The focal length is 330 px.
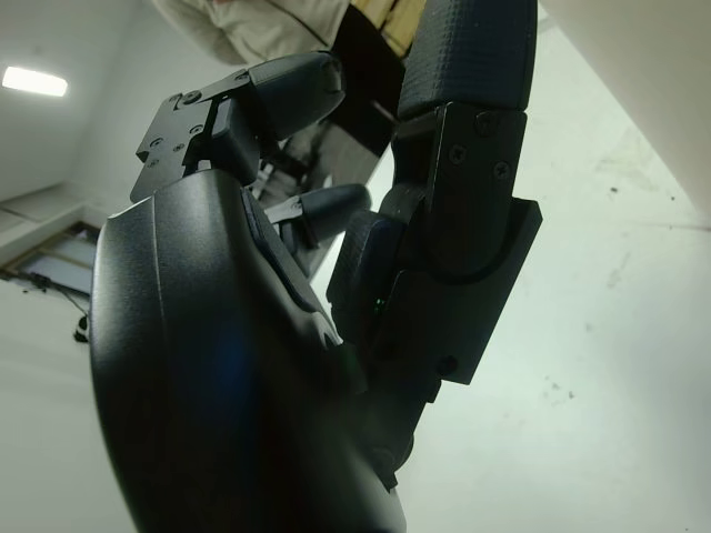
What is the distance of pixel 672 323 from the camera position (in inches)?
5.93

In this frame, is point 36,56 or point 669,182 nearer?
point 669,182

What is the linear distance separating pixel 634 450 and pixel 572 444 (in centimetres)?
2.7

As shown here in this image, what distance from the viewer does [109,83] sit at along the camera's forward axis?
2956mm

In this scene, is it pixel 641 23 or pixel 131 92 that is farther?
pixel 131 92

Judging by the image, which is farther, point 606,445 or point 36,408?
point 36,408

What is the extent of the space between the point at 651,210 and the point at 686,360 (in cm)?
8.1

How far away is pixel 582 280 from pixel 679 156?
8.3 cm

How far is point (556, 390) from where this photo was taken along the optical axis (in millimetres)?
183

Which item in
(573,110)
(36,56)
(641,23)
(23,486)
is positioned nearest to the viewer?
(641,23)

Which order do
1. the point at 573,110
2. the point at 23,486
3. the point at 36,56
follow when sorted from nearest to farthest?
the point at 573,110 < the point at 23,486 < the point at 36,56

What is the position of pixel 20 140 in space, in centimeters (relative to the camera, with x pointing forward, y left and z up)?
(263.7, 267.7, 96.4)

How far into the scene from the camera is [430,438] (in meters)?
0.242

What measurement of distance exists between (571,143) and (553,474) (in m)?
0.215

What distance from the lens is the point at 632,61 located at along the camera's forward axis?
0.355 feet

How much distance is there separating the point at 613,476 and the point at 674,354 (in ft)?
0.203

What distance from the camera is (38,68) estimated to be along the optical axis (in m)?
2.379

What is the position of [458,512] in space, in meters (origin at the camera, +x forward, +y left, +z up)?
(0.202, -0.069, -0.157)

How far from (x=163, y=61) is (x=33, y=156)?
1.400m

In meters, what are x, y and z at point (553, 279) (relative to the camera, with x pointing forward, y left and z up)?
(0.210, -0.132, -0.014)

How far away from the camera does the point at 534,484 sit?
17.3 centimetres

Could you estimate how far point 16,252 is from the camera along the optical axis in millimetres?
2657

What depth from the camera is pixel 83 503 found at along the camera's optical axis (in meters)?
0.856
